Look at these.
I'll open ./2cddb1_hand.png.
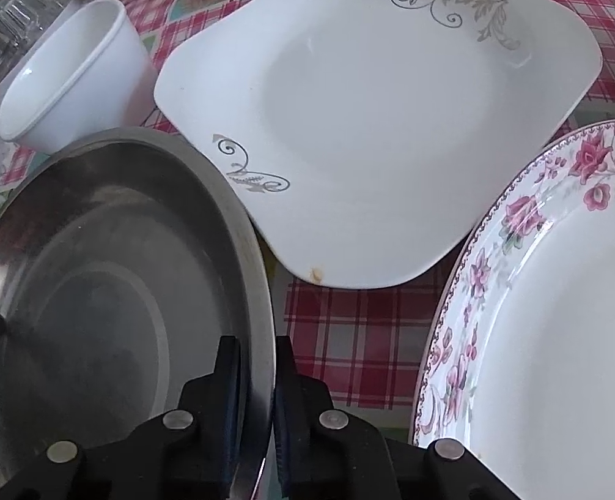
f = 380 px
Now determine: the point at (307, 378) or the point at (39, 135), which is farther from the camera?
The point at (39, 135).
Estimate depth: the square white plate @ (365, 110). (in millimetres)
155 mm.
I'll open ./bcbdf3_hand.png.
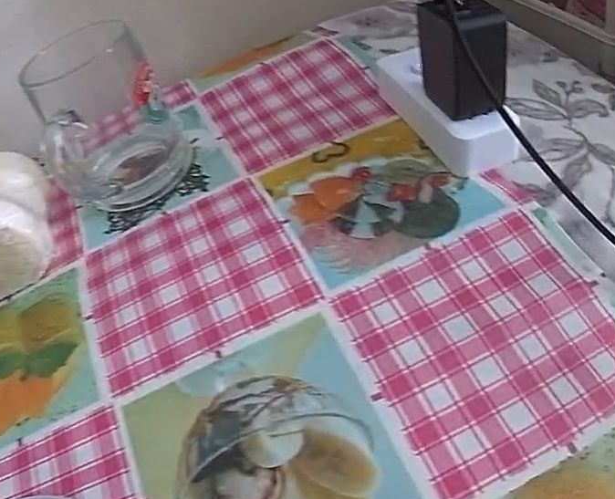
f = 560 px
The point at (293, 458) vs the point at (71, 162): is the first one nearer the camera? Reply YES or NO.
YES.
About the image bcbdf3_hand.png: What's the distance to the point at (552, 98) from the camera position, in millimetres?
376 mm.
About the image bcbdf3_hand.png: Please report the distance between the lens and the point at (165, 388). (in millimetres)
272 mm.
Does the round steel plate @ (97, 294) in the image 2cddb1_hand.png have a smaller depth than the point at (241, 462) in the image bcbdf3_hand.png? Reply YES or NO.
YES.
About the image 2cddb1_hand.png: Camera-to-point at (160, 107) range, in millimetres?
159 mm.
